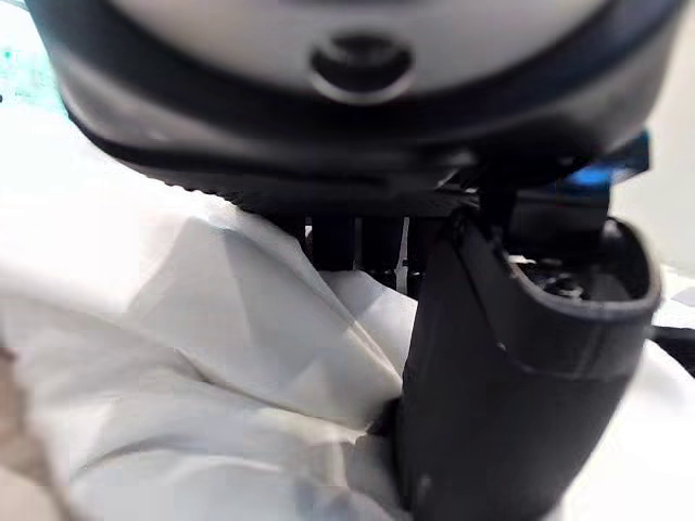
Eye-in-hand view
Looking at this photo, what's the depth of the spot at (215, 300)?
approx. 10.0 cm
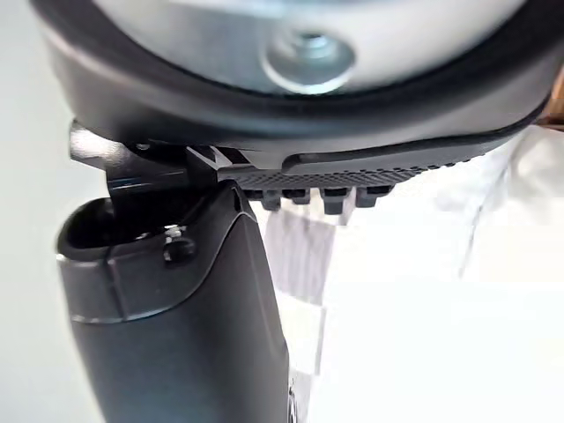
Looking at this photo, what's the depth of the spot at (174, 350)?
approx. 5.7 cm
